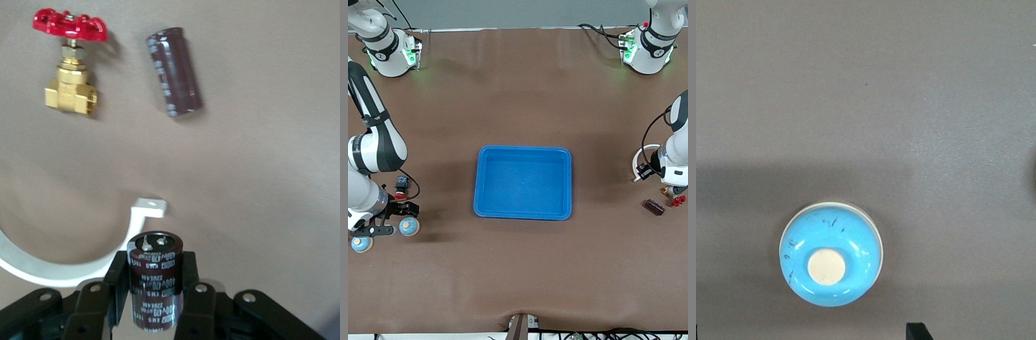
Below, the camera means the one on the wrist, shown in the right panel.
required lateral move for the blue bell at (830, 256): right
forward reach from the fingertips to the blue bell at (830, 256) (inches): 1
